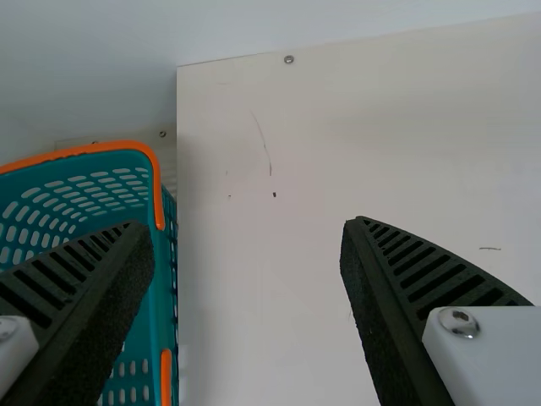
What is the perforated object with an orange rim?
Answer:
A plastic basket
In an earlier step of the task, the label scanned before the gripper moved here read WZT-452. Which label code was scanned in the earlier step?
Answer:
The label code scanned earlier was WZT-452.
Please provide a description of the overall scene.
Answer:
Two dark, ridged gripper fingers are spread apart above a plain, pale surface marked with a few scratches and small specks. A teal plastic basket with orange trim stands on the left, partly hidden by one of the fingers. A screw is visible near the top edge of the pale surface.
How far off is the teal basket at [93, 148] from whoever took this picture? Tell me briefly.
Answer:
It's roughly 0.439 m from the lens.
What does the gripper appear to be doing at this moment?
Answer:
Hovering with open jaws, holding nothing
